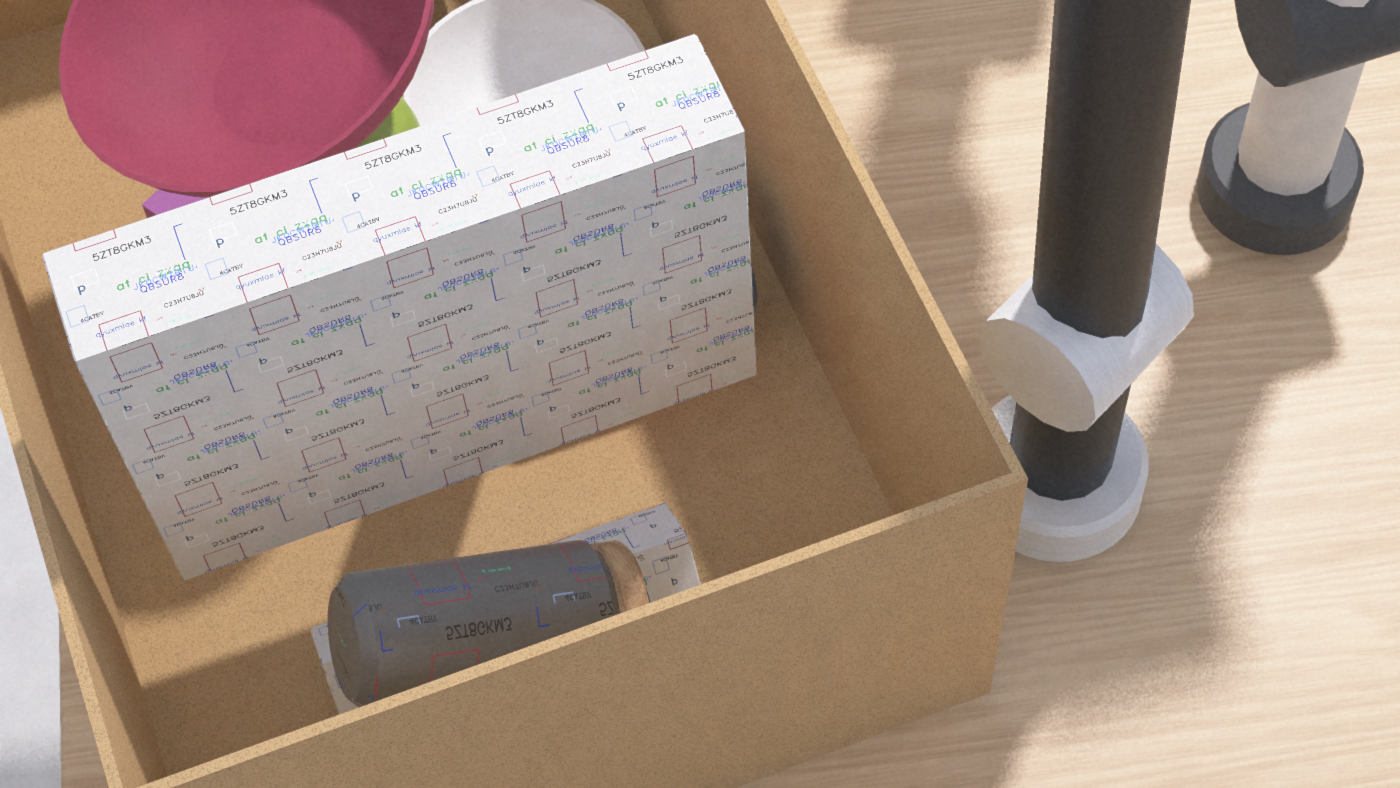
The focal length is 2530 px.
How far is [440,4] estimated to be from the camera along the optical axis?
1498 millimetres

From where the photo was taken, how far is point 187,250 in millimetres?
1041

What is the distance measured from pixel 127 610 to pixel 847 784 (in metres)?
0.378

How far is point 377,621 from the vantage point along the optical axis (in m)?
1.134

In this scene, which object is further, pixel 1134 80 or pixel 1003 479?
pixel 1003 479

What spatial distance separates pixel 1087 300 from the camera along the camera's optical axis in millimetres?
1127

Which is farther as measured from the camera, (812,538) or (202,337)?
(812,538)

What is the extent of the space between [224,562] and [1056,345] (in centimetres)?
39.9

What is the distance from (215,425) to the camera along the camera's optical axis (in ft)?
3.576

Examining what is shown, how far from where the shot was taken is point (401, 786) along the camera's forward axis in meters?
1.095

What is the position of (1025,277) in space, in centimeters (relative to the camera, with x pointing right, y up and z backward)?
(17.9, 6.4, -139.3)

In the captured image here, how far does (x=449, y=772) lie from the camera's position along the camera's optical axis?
3.614 feet

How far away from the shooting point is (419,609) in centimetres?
114.3

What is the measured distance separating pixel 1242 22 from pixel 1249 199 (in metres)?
0.116

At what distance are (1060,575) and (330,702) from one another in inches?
14.80

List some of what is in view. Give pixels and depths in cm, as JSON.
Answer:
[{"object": "box", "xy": [420, 306], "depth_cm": 107.5}]

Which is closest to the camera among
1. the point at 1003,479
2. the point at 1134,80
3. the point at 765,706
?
the point at 1134,80

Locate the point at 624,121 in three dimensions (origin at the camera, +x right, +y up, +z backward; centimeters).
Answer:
(-3.2, 11.4, -106.4)
